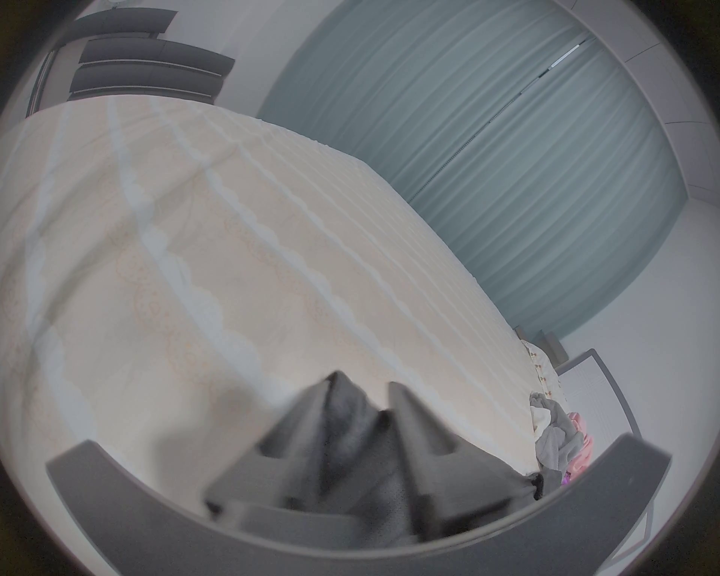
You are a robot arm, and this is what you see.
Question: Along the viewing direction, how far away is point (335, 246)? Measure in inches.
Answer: Around 8.1 in.

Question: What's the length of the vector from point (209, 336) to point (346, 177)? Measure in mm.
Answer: Around 491 mm.

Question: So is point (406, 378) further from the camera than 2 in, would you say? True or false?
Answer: True.

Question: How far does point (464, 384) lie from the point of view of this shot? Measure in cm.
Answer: Around 20.9 cm.

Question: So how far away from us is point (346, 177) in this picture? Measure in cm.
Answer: Around 45.9 cm.

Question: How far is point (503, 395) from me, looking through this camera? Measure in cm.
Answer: Around 27.9 cm.

